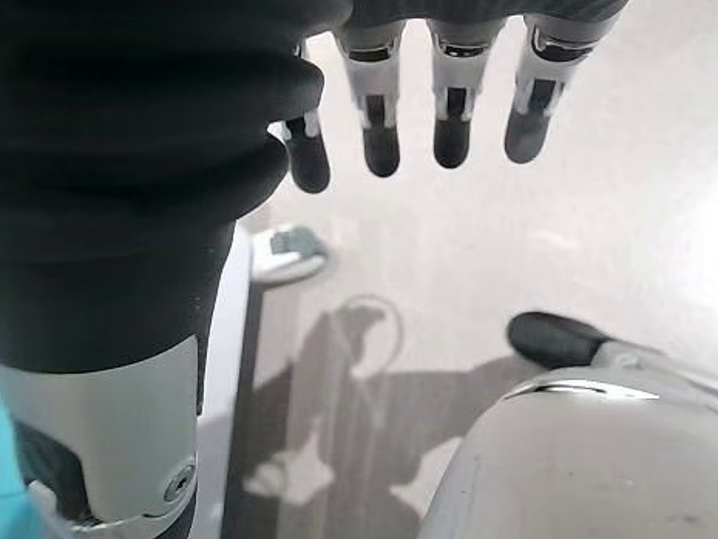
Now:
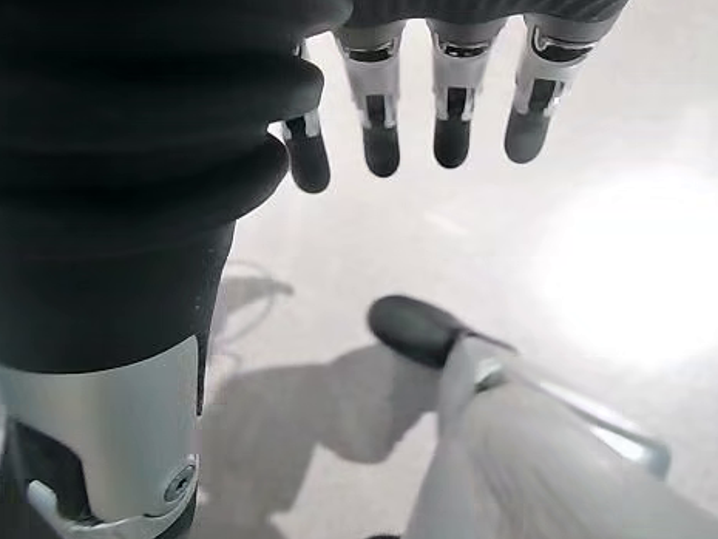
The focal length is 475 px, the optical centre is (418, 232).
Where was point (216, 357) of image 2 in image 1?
[372, 380]
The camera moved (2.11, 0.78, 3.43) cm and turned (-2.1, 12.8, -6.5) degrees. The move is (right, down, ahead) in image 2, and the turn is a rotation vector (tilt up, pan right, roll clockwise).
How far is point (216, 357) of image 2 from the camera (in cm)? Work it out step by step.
Same point in image 1: (372, 380)
Lens distortion: small
Without the rotation = (372, 380) rotated by (2.1, -12.8, 6.5) degrees = (245, 356)
Shift in x = 245 - 216 = 29 px
Pixels from centre = 245 - 418 = -173 px
Depth = (focal length * move right - pixels from centre * move ahead) / shift = (475 * 2.11 - (-173) * 3.43) / 29 = (1002.25 - (-593.39)) / 29 = 1595.64 / 29 = 55.0 cm
